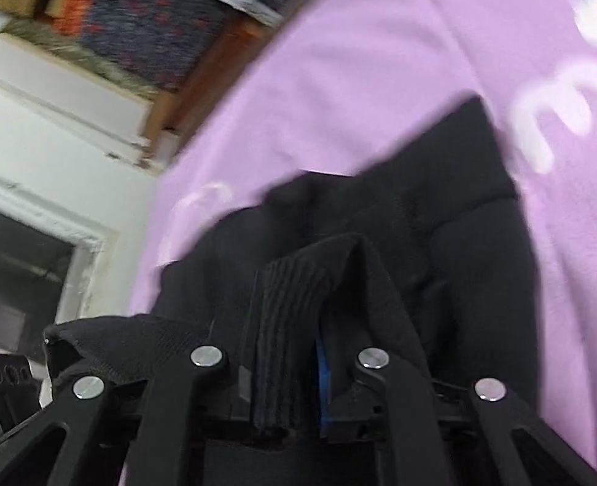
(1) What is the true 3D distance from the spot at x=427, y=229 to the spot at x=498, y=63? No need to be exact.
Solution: Estimated: 11 cm.
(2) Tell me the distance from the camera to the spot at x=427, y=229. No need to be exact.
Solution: It's roughly 16 cm from the lens.
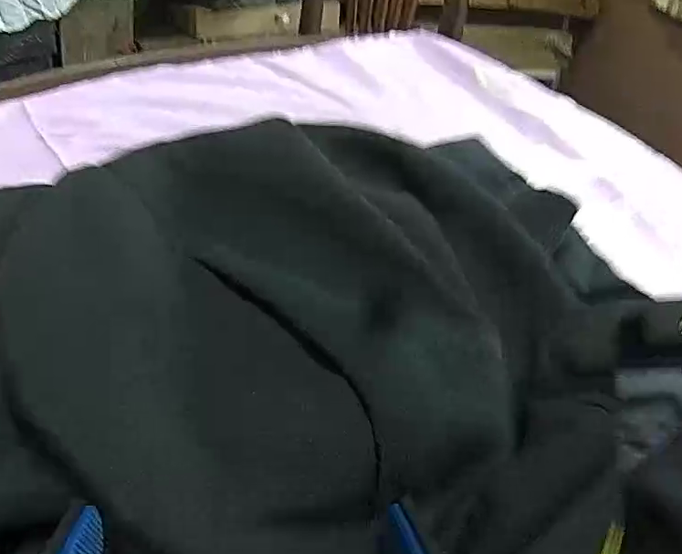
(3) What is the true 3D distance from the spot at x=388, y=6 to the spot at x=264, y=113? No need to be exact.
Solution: Estimated: 72 cm.
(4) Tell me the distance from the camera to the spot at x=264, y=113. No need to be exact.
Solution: It's roughly 40 cm from the lens.
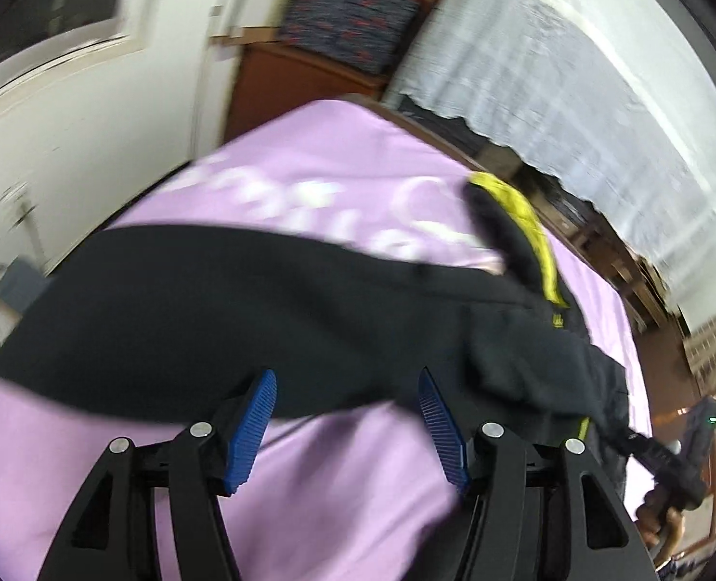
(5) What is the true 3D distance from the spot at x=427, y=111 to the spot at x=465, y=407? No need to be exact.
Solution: Estimated: 120 cm.
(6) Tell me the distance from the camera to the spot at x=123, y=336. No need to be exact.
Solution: It's roughly 11 cm from the lens.
